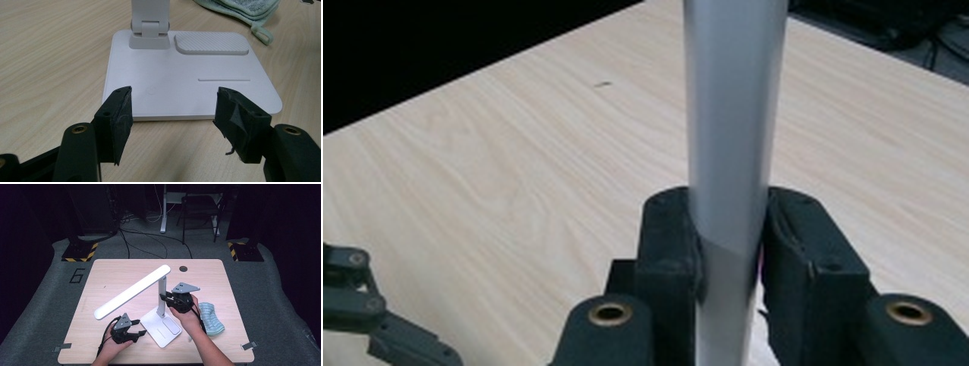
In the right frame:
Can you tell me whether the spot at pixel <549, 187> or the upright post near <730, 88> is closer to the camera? The upright post near <730, 88>
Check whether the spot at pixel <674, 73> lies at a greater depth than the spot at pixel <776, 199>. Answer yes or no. Yes
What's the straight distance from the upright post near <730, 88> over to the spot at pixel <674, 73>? 42.3 centimeters
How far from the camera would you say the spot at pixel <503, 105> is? 46.9 centimeters
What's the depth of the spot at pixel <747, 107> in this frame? 7.0 centimeters
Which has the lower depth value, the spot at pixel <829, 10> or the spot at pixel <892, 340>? The spot at pixel <892, 340>
